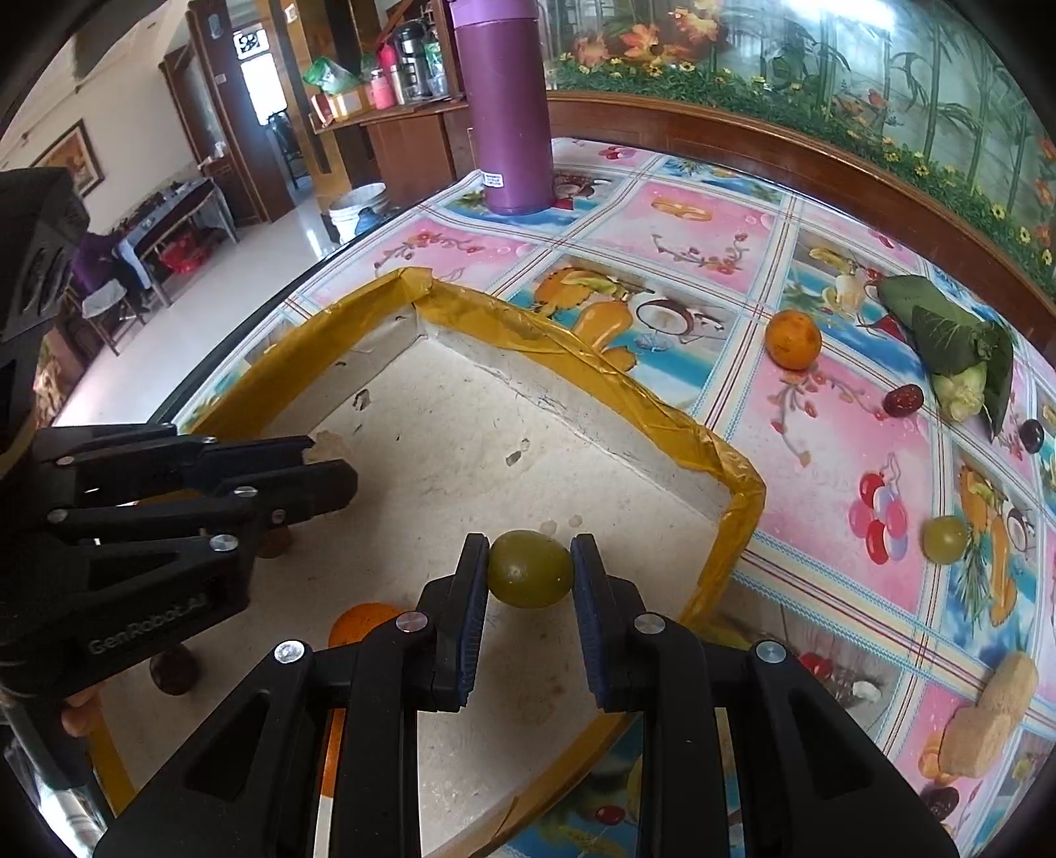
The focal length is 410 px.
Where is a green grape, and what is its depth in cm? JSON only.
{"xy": [530, 569], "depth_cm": 10.9}
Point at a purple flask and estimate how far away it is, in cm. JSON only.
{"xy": [507, 106], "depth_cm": 22.9}
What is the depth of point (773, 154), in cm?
66.5
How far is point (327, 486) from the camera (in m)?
0.13
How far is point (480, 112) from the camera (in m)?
0.24
